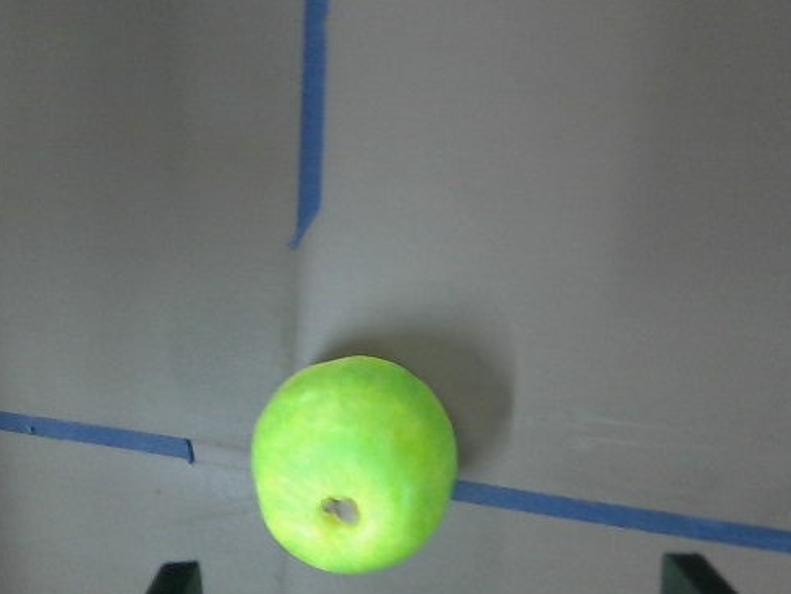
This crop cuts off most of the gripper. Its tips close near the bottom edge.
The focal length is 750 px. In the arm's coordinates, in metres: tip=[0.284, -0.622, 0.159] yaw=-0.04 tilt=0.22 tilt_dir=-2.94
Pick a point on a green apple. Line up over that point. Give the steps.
Green apple: at (355, 453)
Going straight down, the gripper lands at: (483, 384)
Gap right in the image ≈ -0.043 m
Gap up in the image ≈ -0.013 m
Image right, in the arm's axes = (cos(yaw), sin(yaw)) = (cos(-0.04), sin(-0.04)) = (0.999, -0.040)
Image up, in the arm's axes = (-sin(yaw), cos(yaw)) = (0.040, 0.999)
Move = gap right × image right + gap up × image up = -0.043 × (0.999, -0.040) + (-0.013) × (0.040, 0.999) = (-0.043, -0.011) m
New position = tip + move = (0.284, -0.622) + (-0.043, -0.011) = (0.241, -0.633) m
Distance to move = √((-0.043)² + (-0.011)²) = 0.044 m
Lined up before moving (within 0.02 m)? 0.044 ≥ 0.02, so no
